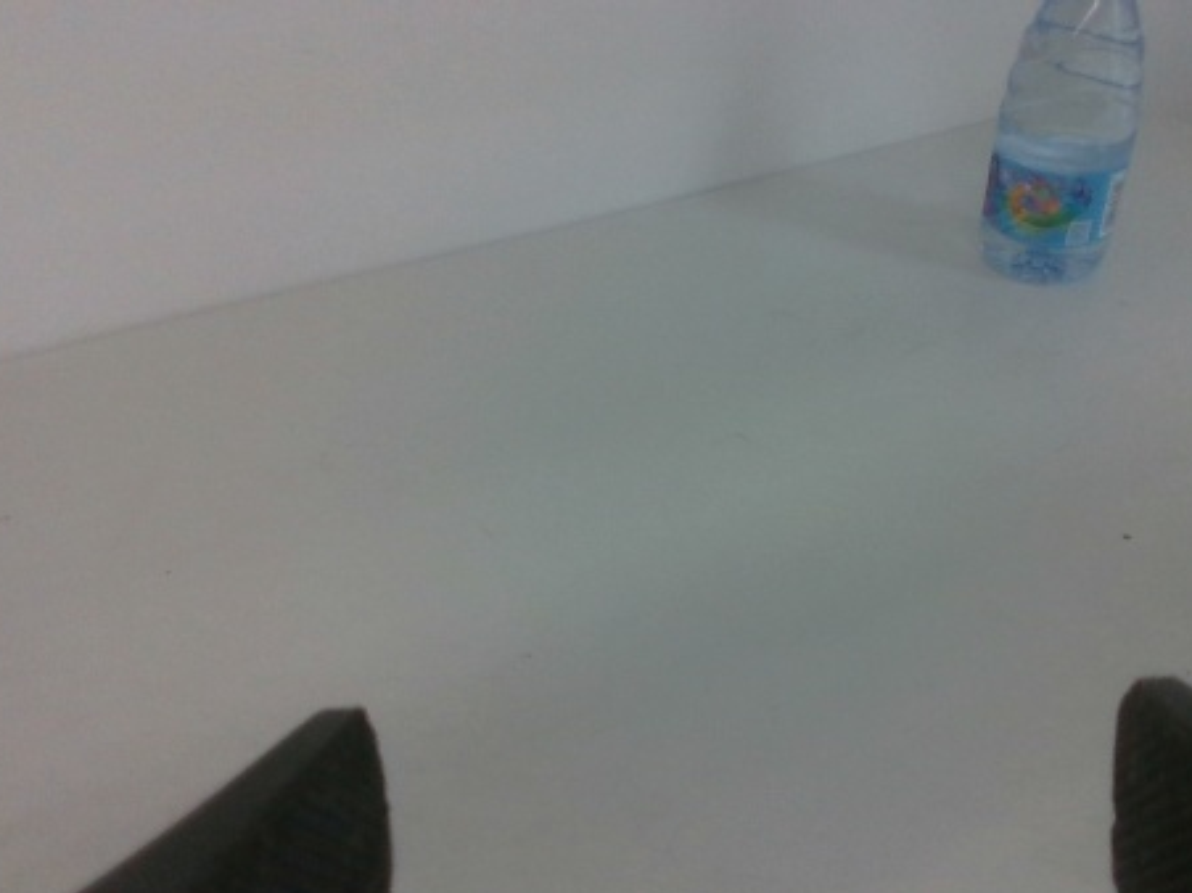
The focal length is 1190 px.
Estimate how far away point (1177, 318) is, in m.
0.585
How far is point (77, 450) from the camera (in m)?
0.491
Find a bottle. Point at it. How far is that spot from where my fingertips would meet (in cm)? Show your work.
Where the fingertips would meet: pixel (762, 784), depth ≈ 11.9 cm
Bottle: pixel (1058, 159), depth ≈ 56.9 cm
Ahead = object depth − fingertip depth = 56.9 − 11.9 = 45.0 cm
Right of the fingertips ≈ 15.5 cm
Down from the fingertips ≈ -18.0 cm
Total distance = √(ahead² + right² + down²) = √(45.0² + 15.5² + (-18.0)²) = 50.9 cm
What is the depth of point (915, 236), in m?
0.661
